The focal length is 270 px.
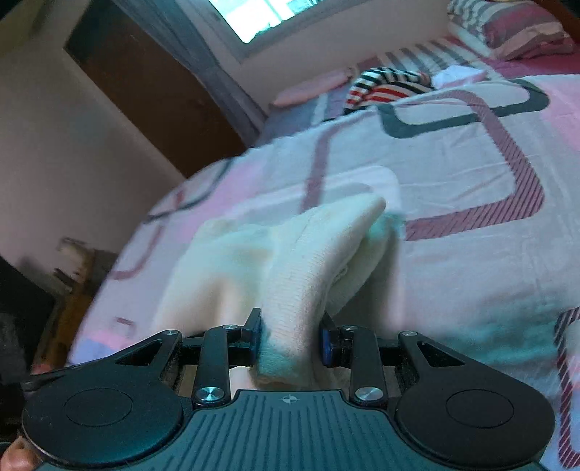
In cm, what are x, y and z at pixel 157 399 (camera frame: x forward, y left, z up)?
(5.1, 3.1, -3.5)

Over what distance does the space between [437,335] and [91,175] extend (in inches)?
99.73

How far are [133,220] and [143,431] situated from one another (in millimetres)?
2527

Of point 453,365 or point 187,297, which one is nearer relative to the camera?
point 453,365

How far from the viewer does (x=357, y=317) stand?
19.0cm

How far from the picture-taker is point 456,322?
0.15 metres

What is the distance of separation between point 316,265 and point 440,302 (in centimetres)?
10.0

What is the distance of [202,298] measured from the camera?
165mm

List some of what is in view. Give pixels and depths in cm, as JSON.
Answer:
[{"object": "bedspread", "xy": [452, 174], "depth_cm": 21.5}, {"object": "small white folded cloth", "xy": [458, 75], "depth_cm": 69.2}, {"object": "dark door", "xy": [144, 90], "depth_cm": 173.0}]

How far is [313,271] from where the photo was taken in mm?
123

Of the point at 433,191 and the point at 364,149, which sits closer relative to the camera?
the point at 433,191

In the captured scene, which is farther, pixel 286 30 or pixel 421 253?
pixel 286 30

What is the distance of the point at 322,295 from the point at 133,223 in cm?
248.3

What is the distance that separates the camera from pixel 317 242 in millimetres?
136

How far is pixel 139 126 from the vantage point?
6.775ft

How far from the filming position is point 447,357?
6.9 cm

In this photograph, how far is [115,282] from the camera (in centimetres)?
46.3

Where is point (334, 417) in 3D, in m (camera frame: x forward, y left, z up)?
(0.050, -0.010, -0.036)
